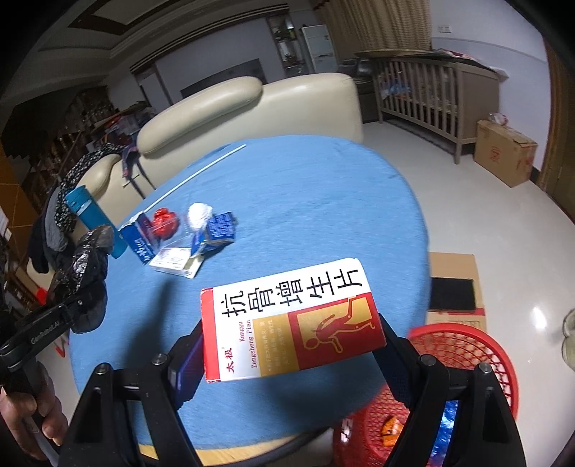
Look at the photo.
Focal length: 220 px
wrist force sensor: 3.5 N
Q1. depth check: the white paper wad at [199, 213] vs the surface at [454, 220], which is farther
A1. The surface at [454, 220]

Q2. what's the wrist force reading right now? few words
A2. 3.5 N

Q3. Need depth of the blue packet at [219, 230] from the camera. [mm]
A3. 340 millimeters

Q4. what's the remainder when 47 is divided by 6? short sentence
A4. The remainder is 5.

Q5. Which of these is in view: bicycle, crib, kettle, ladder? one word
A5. Crib

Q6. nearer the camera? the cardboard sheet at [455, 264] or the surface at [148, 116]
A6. The cardboard sheet at [455, 264]

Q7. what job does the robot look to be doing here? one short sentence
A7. It seems to be clearing items off the table.

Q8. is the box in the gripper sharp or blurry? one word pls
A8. Sharp

